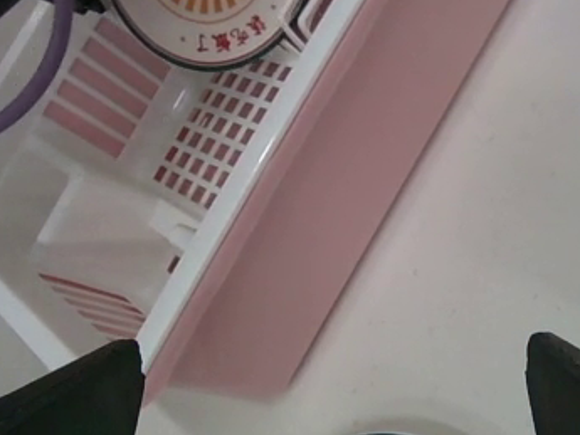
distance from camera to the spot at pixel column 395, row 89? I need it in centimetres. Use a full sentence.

The camera is separated from the spot at pixel column 395, row 89 by 39.1 cm.

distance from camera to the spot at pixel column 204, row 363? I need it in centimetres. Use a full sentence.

The camera is separated from the spot at pixel column 204, row 363 by 36.3 cm.

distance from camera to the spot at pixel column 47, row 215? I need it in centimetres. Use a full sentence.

The camera is separated from the spot at pixel column 47, row 215 by 50.8 cm.

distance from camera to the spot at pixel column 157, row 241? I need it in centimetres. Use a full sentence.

The camera is separated from the spot at pixel column 157, row 241 by 53.4 cm.

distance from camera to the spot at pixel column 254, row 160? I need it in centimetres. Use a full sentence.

The camera is separated from the spot at pixel column 254, row 160 by 32.5 cm.

